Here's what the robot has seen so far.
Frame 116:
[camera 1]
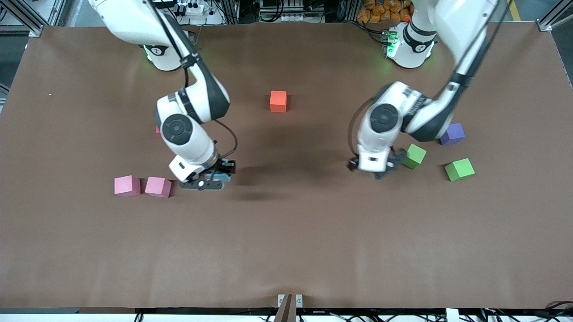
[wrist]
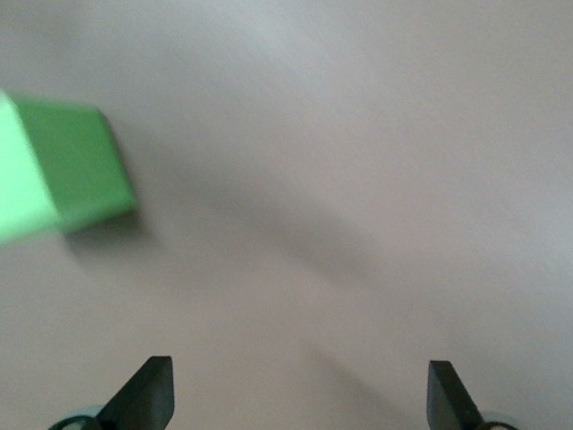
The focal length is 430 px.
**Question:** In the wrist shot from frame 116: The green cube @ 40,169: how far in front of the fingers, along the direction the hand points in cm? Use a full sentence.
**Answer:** Along the gripper's pointing direction, the green cube @ 40,169 lies ahead of the fingertips by 4.1 cm.

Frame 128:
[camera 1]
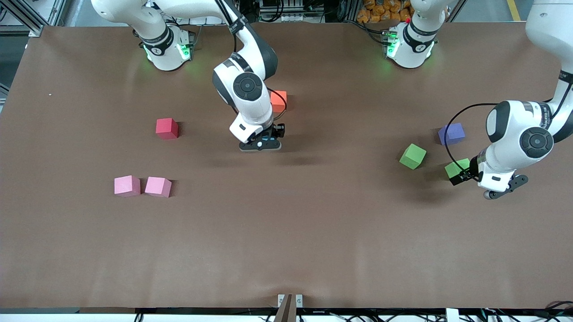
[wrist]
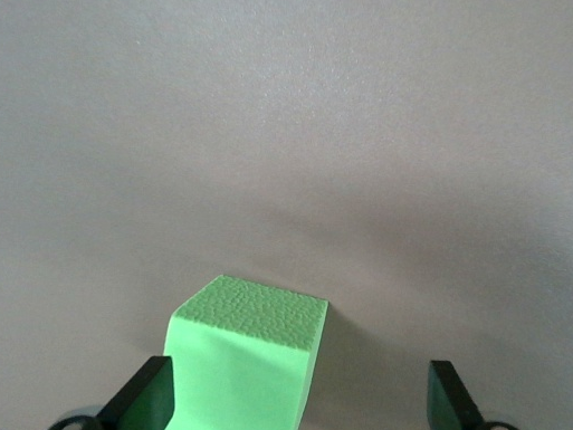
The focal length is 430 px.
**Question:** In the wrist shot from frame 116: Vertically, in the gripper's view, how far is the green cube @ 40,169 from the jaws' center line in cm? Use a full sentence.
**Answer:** In the gripper's own frame, the green cube @ 40,169's up/down displacement from the approach line is 8.2 cm up.

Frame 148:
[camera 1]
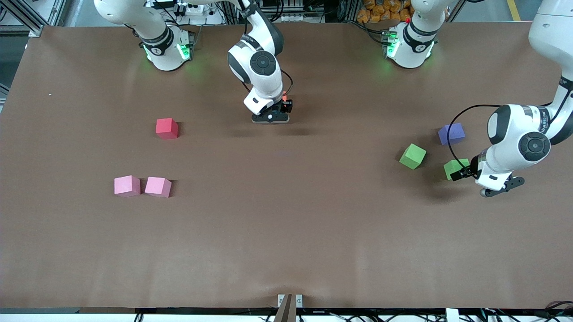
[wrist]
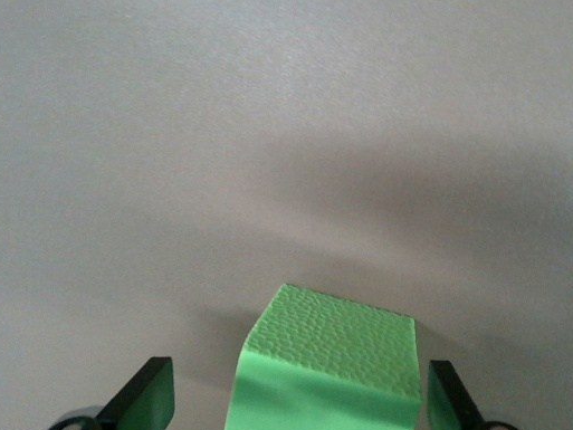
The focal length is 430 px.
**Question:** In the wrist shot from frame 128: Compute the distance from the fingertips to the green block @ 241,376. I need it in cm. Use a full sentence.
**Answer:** The green block @ 241,376 is located 2.4 cm from the end effector's fingertips.

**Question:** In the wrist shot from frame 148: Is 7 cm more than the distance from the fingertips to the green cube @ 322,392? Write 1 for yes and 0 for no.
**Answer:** 1

